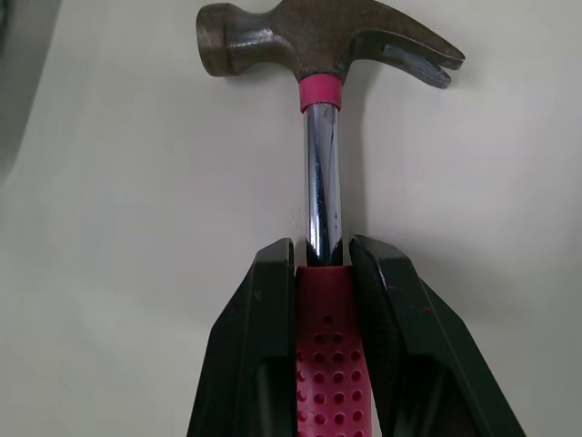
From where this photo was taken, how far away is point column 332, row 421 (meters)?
0.087 meters.
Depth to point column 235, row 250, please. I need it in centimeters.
10.5 centimeters.
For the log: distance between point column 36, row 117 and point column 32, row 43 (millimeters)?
27 millimeters.
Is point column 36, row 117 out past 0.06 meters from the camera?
Yep.
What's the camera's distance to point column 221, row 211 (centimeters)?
10.8 centimeters.
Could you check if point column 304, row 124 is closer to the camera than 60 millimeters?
Nope.
